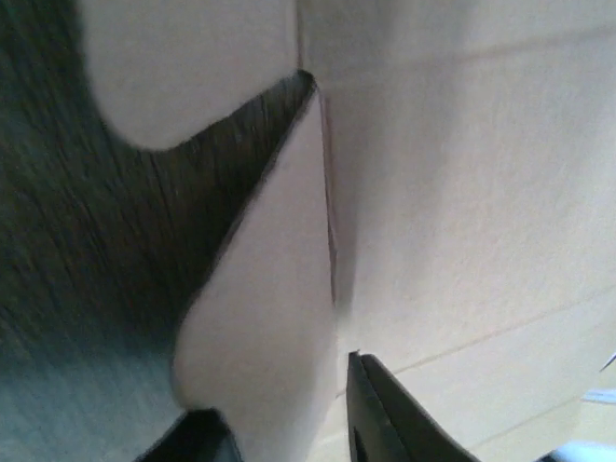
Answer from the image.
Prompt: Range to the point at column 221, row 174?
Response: 0.067 m.

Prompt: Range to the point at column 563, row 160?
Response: 0.109 m.

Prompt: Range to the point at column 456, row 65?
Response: 0.078 m.

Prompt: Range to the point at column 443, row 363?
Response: 0.149 m.

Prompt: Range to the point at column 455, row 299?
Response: 0.128 m.

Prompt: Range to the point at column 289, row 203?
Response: 0.075 m.

